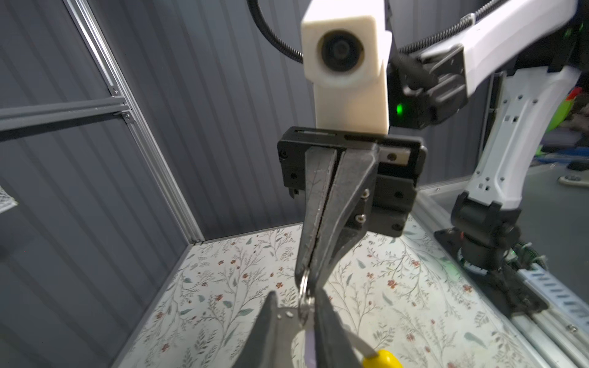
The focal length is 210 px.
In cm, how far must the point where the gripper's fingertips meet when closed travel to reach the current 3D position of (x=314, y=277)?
1.4

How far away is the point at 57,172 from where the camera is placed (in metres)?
0.408

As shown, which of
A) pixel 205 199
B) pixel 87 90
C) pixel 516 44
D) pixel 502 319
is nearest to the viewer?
pixel 516 44

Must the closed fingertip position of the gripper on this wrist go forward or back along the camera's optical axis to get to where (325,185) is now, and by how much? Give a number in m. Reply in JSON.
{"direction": "forward", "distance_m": 0.029}

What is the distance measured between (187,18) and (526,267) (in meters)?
0.900

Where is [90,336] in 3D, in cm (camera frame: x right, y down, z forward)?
(-40.9, 28.4, 41.2)

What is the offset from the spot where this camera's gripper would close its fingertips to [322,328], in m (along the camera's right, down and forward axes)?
(0.010, -0.004, -0.023)

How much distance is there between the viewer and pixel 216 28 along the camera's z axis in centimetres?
51.8

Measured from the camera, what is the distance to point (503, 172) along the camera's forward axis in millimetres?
331

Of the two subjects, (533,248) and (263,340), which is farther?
(533,248)

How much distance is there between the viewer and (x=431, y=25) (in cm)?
51.9

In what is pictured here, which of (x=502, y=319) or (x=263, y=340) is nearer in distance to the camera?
(x=263, y=340)

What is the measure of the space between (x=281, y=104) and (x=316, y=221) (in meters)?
0.535

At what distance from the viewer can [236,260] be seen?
600 mm

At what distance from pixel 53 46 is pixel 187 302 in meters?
0.609

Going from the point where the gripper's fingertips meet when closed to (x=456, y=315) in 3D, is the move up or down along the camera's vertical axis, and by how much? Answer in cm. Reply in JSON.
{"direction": "down", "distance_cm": 16.1}

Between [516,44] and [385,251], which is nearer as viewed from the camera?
[516,44]

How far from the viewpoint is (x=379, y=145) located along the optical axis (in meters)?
0.142

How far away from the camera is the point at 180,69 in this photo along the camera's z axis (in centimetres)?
55.7

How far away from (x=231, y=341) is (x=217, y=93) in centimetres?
56.3

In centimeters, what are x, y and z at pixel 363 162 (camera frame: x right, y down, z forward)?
(4.1, -1.2, 12.4)

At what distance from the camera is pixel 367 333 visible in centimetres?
36.3

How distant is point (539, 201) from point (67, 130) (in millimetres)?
1126

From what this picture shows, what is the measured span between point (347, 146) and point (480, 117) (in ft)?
2.358

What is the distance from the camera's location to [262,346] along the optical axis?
0.210 feet

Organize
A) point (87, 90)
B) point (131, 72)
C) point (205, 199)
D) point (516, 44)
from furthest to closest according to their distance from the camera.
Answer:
1. point (205, 199)
2. point (131, 72)
3. point (87, 90)
4. point (516, 44)

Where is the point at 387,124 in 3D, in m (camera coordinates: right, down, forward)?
(0.063, -0.038, 0.139)
